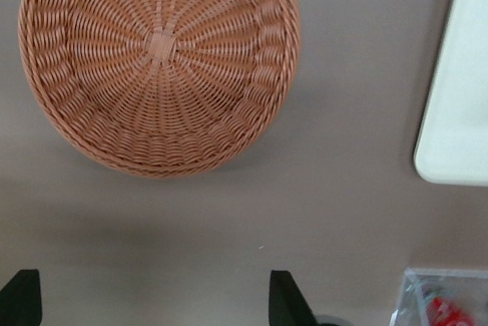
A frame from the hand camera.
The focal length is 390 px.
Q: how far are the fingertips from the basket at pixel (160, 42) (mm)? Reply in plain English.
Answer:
Around 334 millimetres, I'd say.
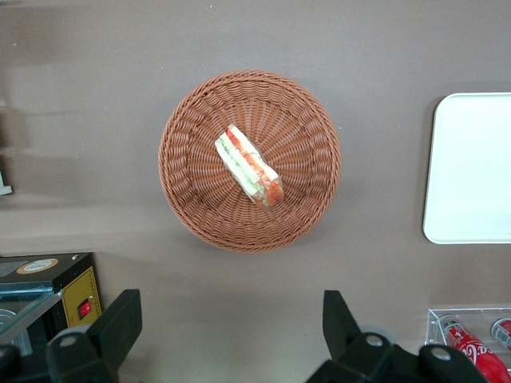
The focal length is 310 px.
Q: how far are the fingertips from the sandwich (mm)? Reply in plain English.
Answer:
Around 301 millimetres, I'd say.
